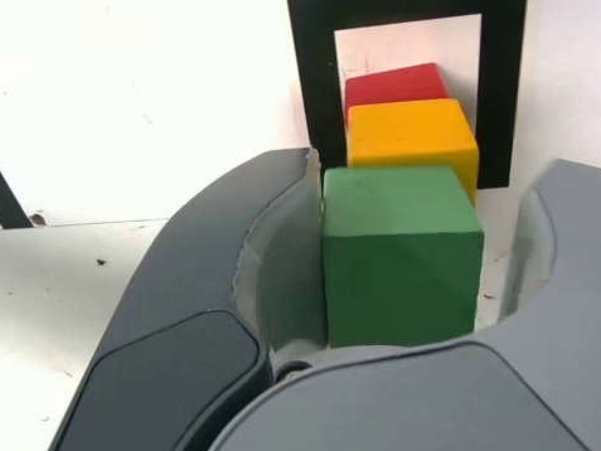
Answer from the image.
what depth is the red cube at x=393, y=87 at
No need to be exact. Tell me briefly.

About 20 centimetres.

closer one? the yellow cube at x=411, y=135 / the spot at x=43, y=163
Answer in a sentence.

That's the yellow cube at x=411, y=135.

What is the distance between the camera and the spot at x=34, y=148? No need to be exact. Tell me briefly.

About 26 centimetres.

